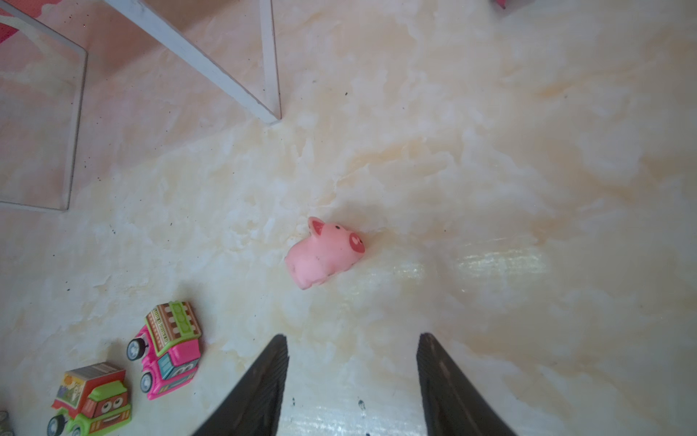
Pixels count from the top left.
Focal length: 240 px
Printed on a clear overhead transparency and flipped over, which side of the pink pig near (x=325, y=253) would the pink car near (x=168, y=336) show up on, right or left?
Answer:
Right
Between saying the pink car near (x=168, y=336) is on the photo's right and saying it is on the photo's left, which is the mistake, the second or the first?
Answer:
The first
